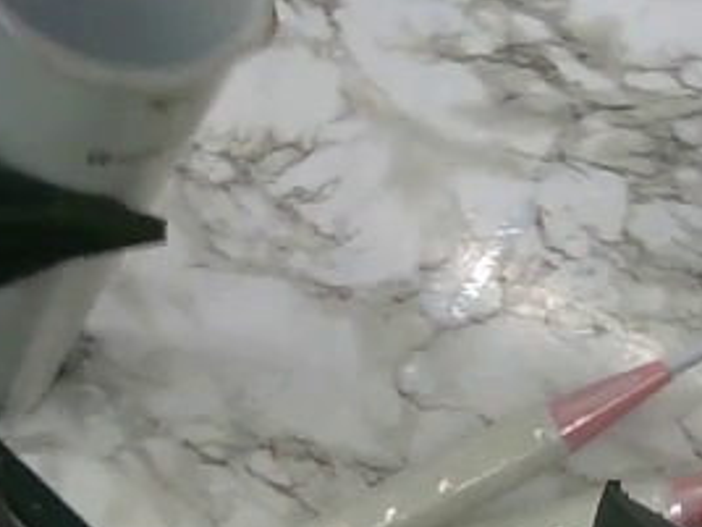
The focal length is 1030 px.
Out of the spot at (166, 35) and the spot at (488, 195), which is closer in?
the spot at (166, 35)

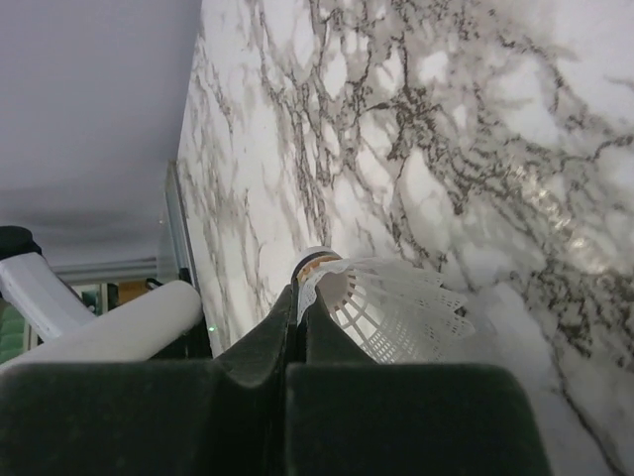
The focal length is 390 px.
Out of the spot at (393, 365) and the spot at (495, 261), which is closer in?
the spot at (393, 365)

